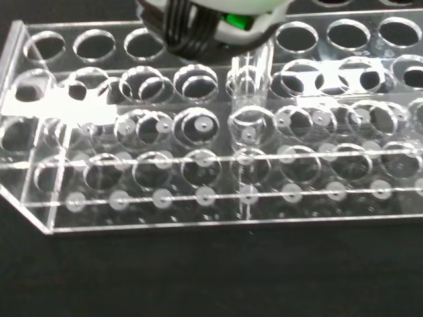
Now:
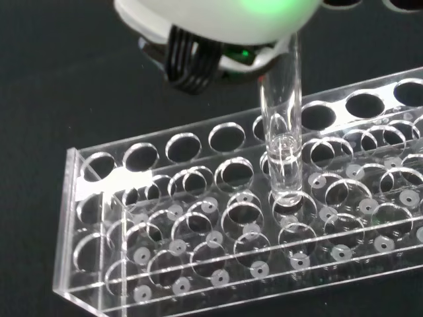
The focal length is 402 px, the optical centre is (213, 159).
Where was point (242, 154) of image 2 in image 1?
[209, 65]
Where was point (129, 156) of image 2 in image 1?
[81, 41]
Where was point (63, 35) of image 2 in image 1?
out of view
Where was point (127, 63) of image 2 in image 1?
out of view
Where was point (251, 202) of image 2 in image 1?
[208, 117]
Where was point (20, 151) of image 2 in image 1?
out of view
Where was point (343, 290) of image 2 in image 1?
[285, 229]
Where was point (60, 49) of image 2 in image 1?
out of view
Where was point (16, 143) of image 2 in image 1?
out of view
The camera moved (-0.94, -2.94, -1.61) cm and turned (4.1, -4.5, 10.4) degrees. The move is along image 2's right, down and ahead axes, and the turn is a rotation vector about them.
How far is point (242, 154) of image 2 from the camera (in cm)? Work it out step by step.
Match in image 1: (209, 65)
Lens distortion: small
Corrected for the turn = (209, 65) rotated by (-4.1, 4.5, -10.4) degrees = (226, 94)
Shift in y = 94 − 154 = -60 px
Pixels from centre = 94 − 159 = -65 px
Depth = (focal length × move down − pixels from centre × move ahead) ÷ shift = (402 × (-2.94) − (-65) × (-1.61)) ÷ (-60) = (-1181.88 − 104.65) ÷ (-60) = -1286.53 ÷ (-60) = 21.4 cm
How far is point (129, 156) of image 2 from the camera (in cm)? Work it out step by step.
Match in image 1: (81, 41)
Lens distortion: small
Corrected for the turn = (81, 41) rotated by (-4.1, 4.5, -10.4) degrees = (101, 96)
Shift in y = 96 − 156 = -60 px
Pixels from centre = 96 − 159 = -63 px
Depth = (focal length × move down − pixels from centre × move ahead) ÷ shift = (402 × (-2.94) − (-63) × (-1.61)) ÷ (-60) = (-1181.88 − 101.43) ÷ (-60) = -1283.31 ÷ (-60) = 21.4 cm
